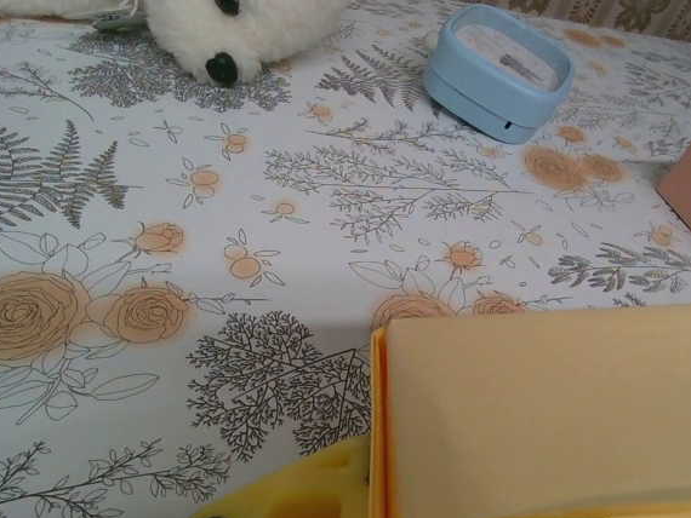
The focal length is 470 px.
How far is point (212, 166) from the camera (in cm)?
23.8
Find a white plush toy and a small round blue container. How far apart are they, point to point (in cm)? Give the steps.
White plush toy: pixel (218, 39), depth ≈ 25.8 cm
Small round blue container: pixel (494, 102), depth ≈ 29.2 cm
Gap in the image plane ≈ 16.1 cm
Depth gap = 29.2 - 25.8 = 3.4 cm
Total distance = √(gap in the image plane² + depth gap²) = √(16.1² + 3.4²) = 16.5 cm
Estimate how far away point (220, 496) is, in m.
0.145
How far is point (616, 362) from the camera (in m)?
0.069
